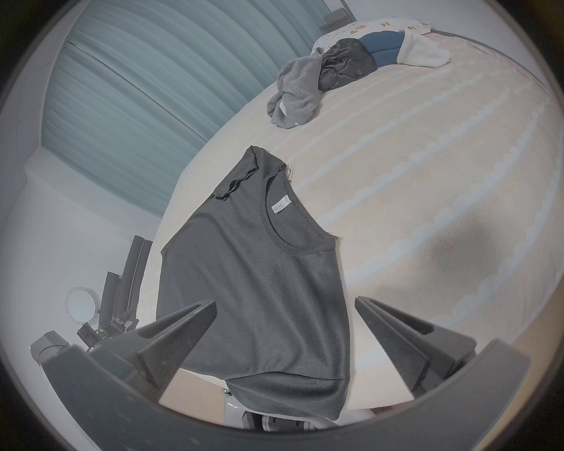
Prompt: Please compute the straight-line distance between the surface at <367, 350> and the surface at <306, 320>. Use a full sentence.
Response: A straight line from the surface at <367, 350> to the surface at <306, 320> would be 66 mm long.

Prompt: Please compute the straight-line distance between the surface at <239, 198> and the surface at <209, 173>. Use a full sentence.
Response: A straight line from the surface at <239, 198> to the surface at <209, 173> would be 355 mm long.

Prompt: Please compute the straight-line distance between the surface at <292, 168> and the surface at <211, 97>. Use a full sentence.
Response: A straight line from the surface at <292, 168> to the surface at <211, 97> would be 1470 mm long.

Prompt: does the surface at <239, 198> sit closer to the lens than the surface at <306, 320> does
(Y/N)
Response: N

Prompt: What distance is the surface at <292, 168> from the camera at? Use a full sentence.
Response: In camera coordinates, the surface at <292, 168> has a depth of 260 mm.

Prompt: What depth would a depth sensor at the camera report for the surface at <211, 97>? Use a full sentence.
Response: By my estimate, the surface at <211, 97> is 1043 mm from the camera.

